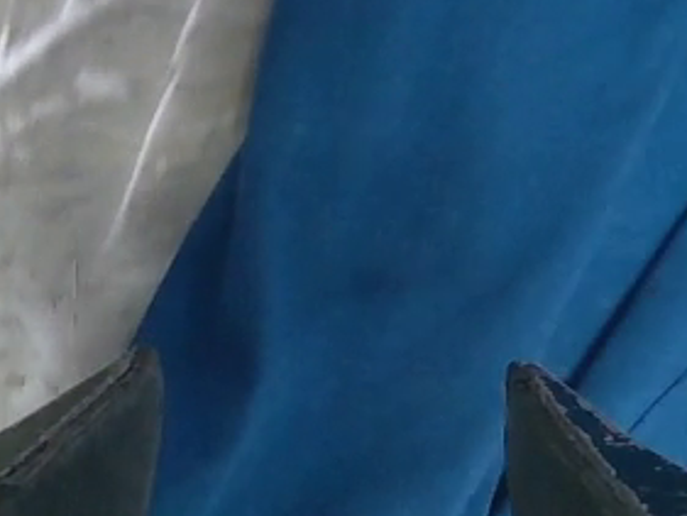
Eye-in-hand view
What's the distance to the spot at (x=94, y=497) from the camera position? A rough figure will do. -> Its depth is about 12 cm.
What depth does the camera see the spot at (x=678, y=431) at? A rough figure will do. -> It's about 25 cm away.
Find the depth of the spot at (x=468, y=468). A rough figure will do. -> It's 22 cm away.
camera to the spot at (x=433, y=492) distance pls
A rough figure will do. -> 22 cm, roughly.
